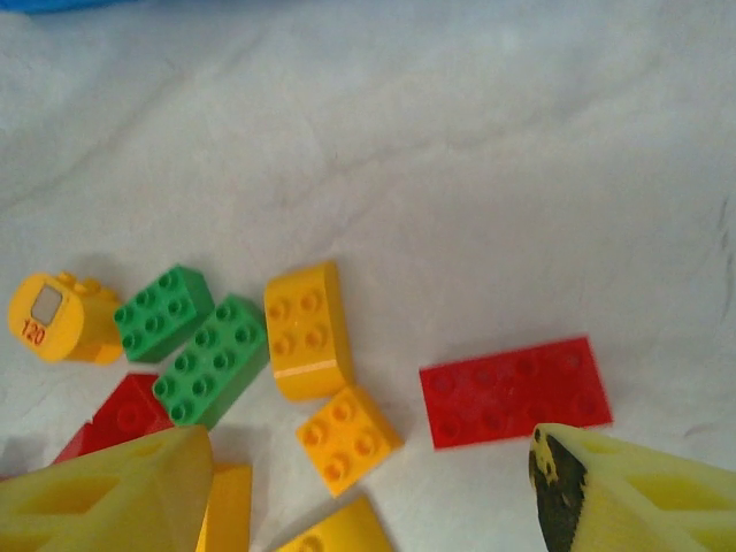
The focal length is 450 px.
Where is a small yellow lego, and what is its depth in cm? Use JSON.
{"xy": [347, 437], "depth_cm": 18.3}
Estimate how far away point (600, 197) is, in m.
0.19
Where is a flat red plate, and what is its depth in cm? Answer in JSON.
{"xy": [514, 390], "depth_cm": 16.3}
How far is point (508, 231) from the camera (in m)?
0.20
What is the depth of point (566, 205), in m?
0.19
